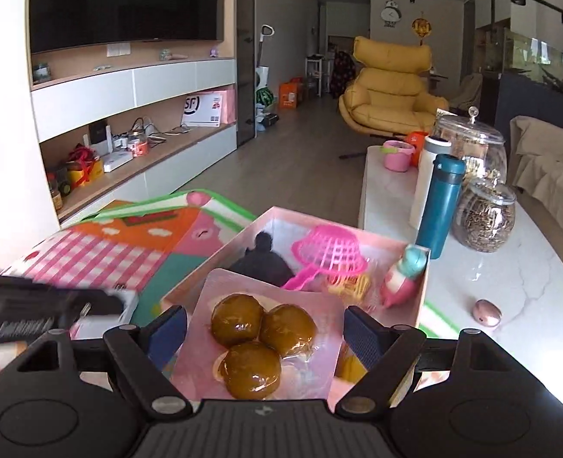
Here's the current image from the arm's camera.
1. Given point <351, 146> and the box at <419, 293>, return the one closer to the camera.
box at <419, 293>
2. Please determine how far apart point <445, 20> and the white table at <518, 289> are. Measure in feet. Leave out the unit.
18.1
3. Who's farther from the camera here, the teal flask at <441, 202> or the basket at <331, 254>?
teal flask
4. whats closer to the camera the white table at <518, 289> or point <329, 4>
white table at <518, 289>
